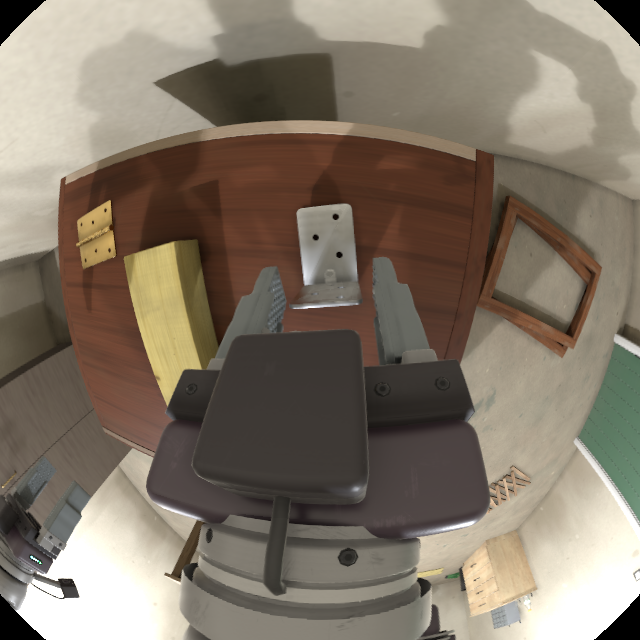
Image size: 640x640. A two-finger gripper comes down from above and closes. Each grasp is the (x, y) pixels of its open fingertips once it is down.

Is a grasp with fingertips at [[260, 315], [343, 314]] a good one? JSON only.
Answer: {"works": false, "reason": "slips"}

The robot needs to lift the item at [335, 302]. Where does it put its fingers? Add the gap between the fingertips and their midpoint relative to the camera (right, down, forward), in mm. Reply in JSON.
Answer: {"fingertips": [[327, 271], [331, 310]], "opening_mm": 26, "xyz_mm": [6, -18, 161]}

